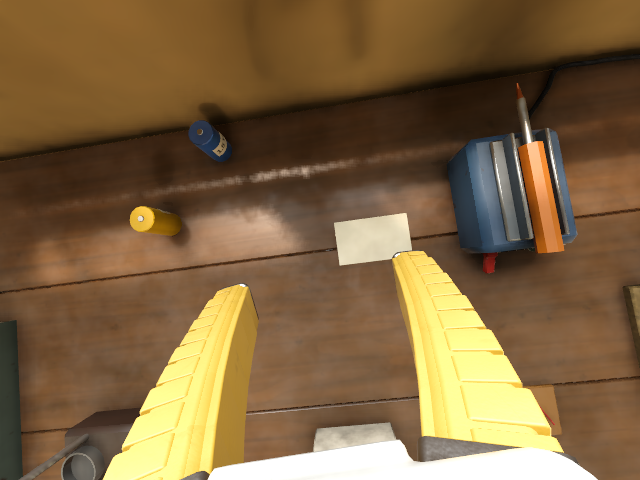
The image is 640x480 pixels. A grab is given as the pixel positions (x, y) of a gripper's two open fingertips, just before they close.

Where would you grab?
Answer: [[153, 241], [162, 202]]

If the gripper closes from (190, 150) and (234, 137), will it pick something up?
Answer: Yes

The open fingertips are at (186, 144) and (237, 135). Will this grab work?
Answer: Yes

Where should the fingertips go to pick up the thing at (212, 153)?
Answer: [[185, 144], [239, 141]]

